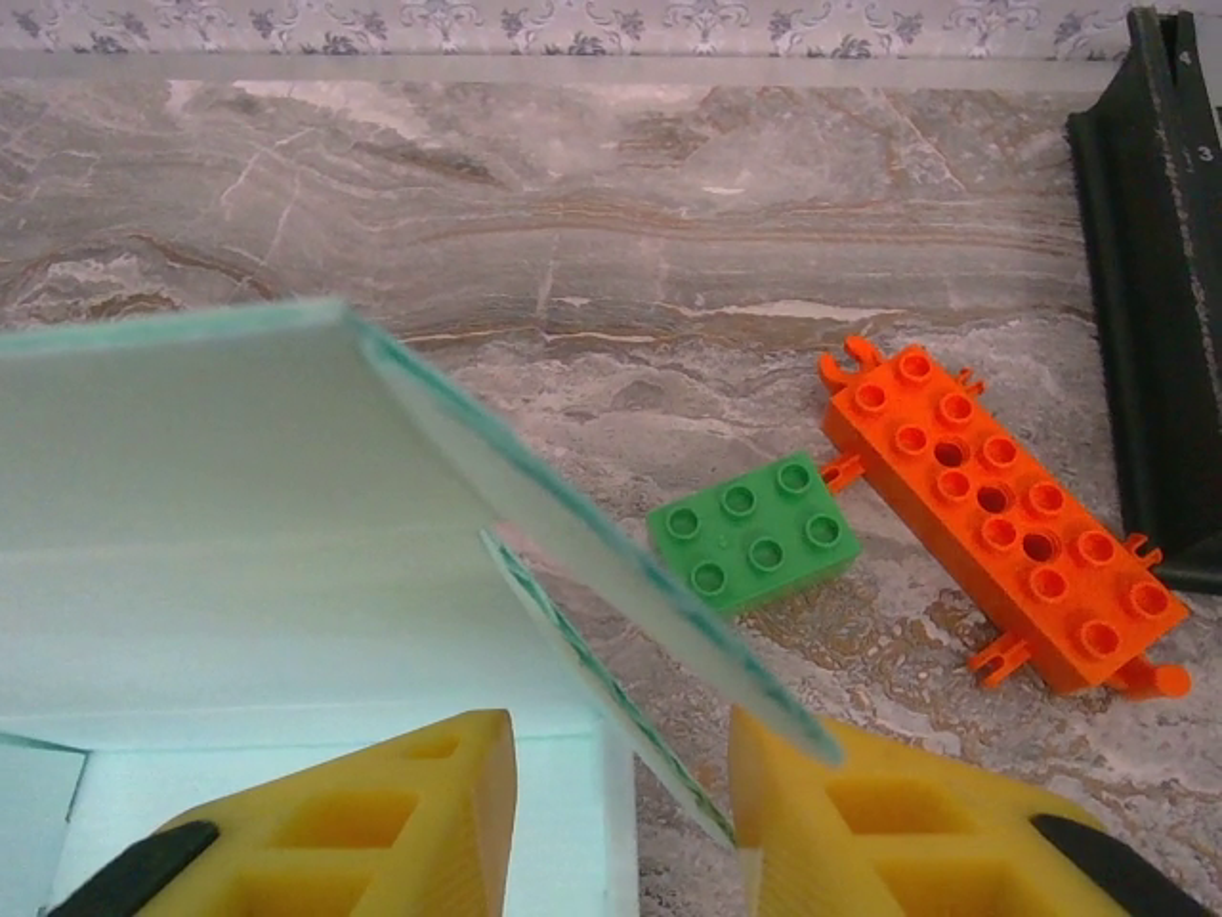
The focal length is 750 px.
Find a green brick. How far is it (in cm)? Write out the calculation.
Position in the image: (760, 535)
Endpoints: (731, 480), (776, 596)
Span in the image = √((776 - 731)² + (596 - 480)²) = 124 px
Actual span ≈ 3.2 cm
Distance = focal length · actual span / span in the image = 750 · 3.2 / 124 = 19.4 cm
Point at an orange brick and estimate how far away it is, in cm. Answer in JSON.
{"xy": [1079, 606], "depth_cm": 18.1}
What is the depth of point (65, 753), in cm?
19.3
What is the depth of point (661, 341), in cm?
24.6
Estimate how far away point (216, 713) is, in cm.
16.5
